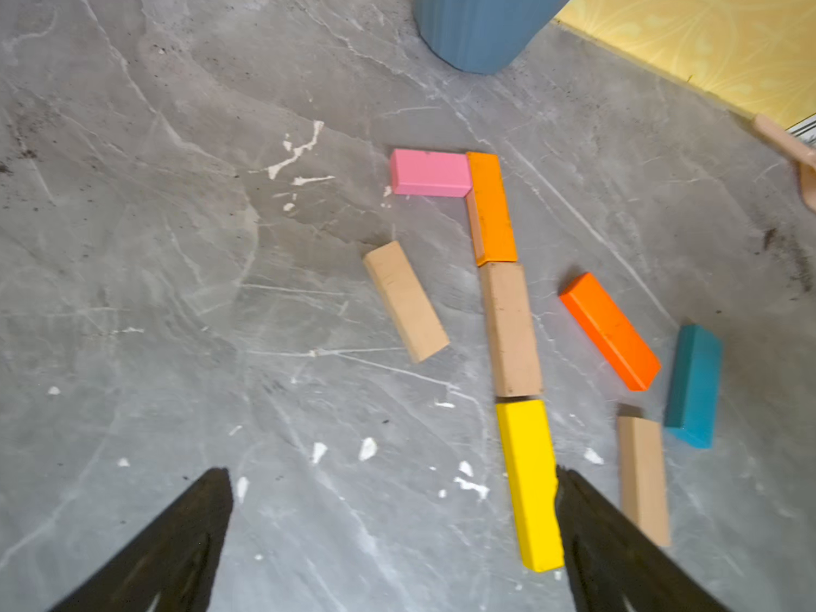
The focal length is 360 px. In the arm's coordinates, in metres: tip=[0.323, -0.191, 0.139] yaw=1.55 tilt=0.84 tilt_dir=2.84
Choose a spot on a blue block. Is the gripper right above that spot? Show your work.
Blue block: at (699, 349)
Where the gripper would land: (319, 449)
Error right in the image ≈ 0.306 m
Error up in the image ≈ 0.065 m
Image right, in the arm's axes = (cos(yaw), sin(yaw)) = (cos(1.55), sin(1.55)) = (0.021, 1.000)
Image up, in the arm's axes = (-sin(yaw), cos(yaw)) = (-1.000, 0.021)
Move = error right × image right + error up × image up = 0.306 × (0.021, 1.000) + 0.065 × (-1.000, 0.021) = (-0.059, 0.307) m
New position = tip + move = (0.323, -0.191) + (-0.059, 0.307) = (0.264, 0.116) m
Distance to move = √((-0.059)² + 0.307²) = 0.313 m
Lined up (within 0.02 m)? 0.313 ≥ 0.02, so no
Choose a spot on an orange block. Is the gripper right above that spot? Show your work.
Orange block: at (587, 300)
Where the gripper would land: (319, 449)
Error right in the image ≈ 0.199 m
Error up in the image ≈ 0.097 m
Image right, in the arm's axes = (cos(yaw), sin(yaw)) = (cos(1.55), sin(1.55)) = (0.021, 1.000)
Image up, in the arm's axes = (-sin(yaw), cos(yaw)) = (-1.000, 0.021)
Move = error right × image right + error up × image up = 0.199 × (0.021, 1.000) + 0.097 × (-1.000, 0.021) = (-0.093, 0.201) m
New position = tip + move = (0.323, -0.191) + (-0.093, 0.201) = (0.230, 0.010) m
Distance to move = √((-0.093)² + 0.201²) = 0.221 m
Lined up (within 0.02 m)? 0.221 ≥ 0.02, so no
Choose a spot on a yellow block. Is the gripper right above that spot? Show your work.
Yellow block: at (522, 417)
Where the gripper would land: (319, 449)
Error right in the image ≈ 0.130 m
Error up in the image ≈ 0.017 m
Image right, in the arm's axes = (cos(yaw), sin(yaw)) = (cos(1.55), sin(1.55)) = (0.021, 1.000)
Image up, in the arm's axes = (-sin(yaw), cos(yaw)) = (-1.000, 0.021)
Move = error right × image right + error up × image up = 0.130 × (0.021, 1.000) + 0.017 × (-1.000, 0.021) = (-0.014, 0.130) m
New position = tip + move = (0.323, -0.191) + (-0.014, 0.130) = (0.309, -0.061) m
Distance to move = √((-0.014)² + 0.130²) = 0.131 m
Lined up (within 0.02 m)? 0.131 ≥ 0.02, so no
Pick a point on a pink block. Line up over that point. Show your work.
Pink block: at (428, 173)
Where the gripper would land: (319, 449)
Error right in the image ≈ 0.068 m
Error up in the image ≈ 0.178 m
Image right, in the arm's axes = (cos(yaw), sin(yaw)) = (cos(1.55), sin(1.55)) = (0.021, 1.000)
Image up, in the arm's axes = (-sin(yaw), cos(yaw)) = (-1.000, 0.021)
Move = error right × image right + error up × image up = 0.068 × (0.021, 1.000) + 0.178 × (-1.000, 0.021) = (-0.177, 0.072) m
New position = tip + move = (0.323, -0.191) + (-0.177, 0.072) = (0.146, -0.119) m
Distance to move = √((-0.177)² + 0.072²) = 0.191 m
Lined up already (within 0.02 m)? 0.191 ≥ 0.02, so no
